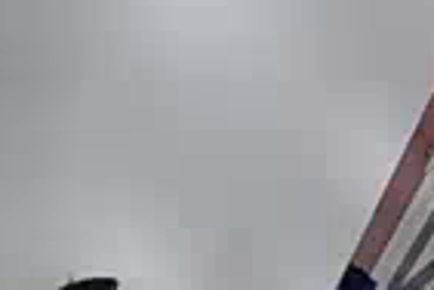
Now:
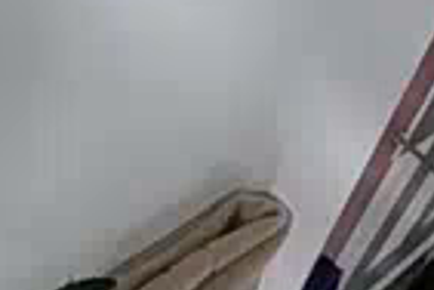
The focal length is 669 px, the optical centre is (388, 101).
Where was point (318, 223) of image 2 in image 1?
[346, 230]
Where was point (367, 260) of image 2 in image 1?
[403, 273]
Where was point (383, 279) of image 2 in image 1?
out of view
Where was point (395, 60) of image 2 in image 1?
[421, 59]
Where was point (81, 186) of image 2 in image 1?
[95, 184]
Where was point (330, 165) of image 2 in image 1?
[357, 168]
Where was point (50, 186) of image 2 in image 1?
[63, 183]
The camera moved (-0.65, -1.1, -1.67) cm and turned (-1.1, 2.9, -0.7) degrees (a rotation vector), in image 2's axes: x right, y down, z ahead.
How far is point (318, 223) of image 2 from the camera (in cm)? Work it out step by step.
Same point in image 1: (346, 230)
Lens distortion: small
Corrected for the turn = (346, 230) rotated by (1.1, -2.9, 0.7) degrees = (311, 217)
Disparity in x = 311 - 318 = -7 px, too small to triangulate
Depth by eye ~ 76.6 cm
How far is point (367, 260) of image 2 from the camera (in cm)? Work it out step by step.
Same point in image 1: (403, 273)
Lens distortion: small
Corrected for the turn = (403, 273) rotated by (1.1, -2.9, 0.7) degrees = (367, 259)
Disparity in y = 259 - 260 = -1 px, too small to triangulate
Depth by eye ~ 611.7 cm
